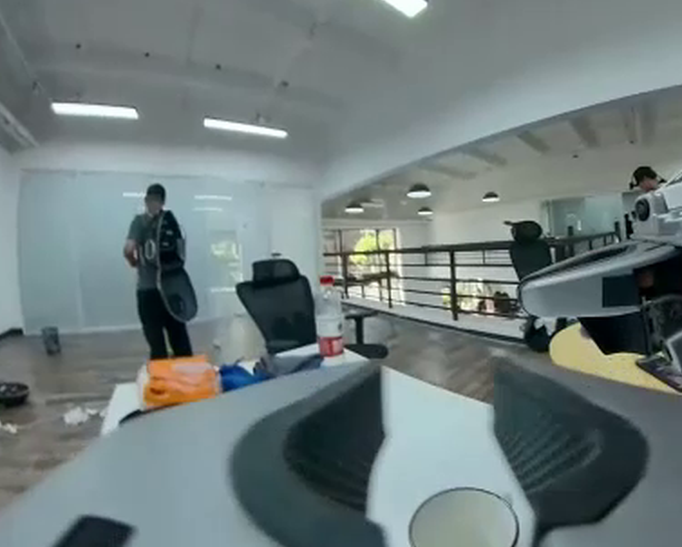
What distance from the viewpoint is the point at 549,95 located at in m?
1.658

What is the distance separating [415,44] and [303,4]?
1.520 m

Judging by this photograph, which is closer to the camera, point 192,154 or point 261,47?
point 261,47

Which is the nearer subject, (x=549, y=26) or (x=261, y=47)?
(x=549, y=26)

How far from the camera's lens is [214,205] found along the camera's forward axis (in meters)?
4.822

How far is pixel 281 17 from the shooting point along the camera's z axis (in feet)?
8.265

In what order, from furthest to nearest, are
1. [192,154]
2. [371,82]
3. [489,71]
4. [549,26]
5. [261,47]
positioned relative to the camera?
[192,154] → [371,82] → [261,47] → [489,71] → [549,26]

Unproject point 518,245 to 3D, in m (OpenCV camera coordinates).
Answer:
(1.138, -0.156, 1.510)

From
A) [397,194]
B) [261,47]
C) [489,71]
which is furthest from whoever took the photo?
[397,194]

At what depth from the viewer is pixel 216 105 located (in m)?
4.389

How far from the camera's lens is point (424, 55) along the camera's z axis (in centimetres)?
284.0

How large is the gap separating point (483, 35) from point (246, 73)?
3.501 meters

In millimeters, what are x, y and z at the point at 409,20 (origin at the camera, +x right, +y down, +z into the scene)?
(578, -2971, 2345)

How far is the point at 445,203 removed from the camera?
5.360 metres

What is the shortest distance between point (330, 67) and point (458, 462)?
458.1cm

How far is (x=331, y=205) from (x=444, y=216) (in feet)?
7.941

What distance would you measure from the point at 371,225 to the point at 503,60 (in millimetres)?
3933

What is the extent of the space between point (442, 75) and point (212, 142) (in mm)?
4081

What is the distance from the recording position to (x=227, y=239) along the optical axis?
4.964 meters

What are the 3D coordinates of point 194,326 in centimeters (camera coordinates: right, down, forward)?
(-234.9, 87.4, 449.3)

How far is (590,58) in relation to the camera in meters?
1.214

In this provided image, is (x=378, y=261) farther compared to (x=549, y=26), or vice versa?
(x=378, y=261)

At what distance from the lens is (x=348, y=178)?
15.503ft
